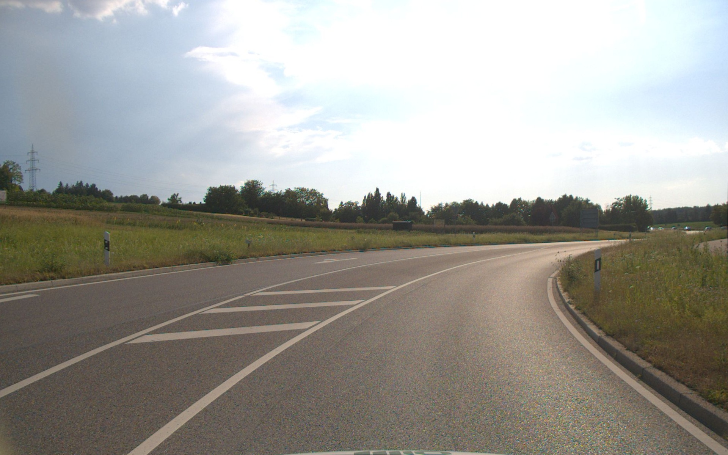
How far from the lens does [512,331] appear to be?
9.16 meters

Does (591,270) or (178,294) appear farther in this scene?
(591,270)

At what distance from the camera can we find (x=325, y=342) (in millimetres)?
7978

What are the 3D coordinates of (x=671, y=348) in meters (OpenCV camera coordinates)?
(3.24, 1.28, 6.58)

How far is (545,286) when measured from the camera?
1633 centimetres

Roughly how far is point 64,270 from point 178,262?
5148 mm

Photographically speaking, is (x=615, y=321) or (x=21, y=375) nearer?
(x=21, y=375)

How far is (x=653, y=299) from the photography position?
9.98 m

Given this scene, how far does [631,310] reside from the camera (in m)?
9.10

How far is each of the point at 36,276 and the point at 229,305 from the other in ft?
16.7

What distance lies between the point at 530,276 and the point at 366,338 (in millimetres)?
12389

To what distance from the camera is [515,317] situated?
35.7 feet

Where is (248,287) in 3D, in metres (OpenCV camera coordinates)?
(-2.89, 1.44, 14.52)

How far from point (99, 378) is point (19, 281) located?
27.1 feet

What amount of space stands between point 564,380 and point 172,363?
4.17 meters

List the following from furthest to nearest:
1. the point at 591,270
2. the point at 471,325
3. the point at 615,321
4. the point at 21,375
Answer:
the point at 591,270
the point at 471,325
the point at 615,321
the point at 21,375

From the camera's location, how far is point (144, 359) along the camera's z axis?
21.9ft

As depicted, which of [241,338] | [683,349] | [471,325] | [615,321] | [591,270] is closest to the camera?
[683,349]

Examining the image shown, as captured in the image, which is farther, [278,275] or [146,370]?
[278,275]

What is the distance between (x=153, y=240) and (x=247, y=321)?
1611cm

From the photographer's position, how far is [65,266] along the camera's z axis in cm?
1420

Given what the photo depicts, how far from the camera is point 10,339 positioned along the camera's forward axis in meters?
7.60

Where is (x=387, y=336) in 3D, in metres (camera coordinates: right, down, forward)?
(0.25, 1.52, 8.65)
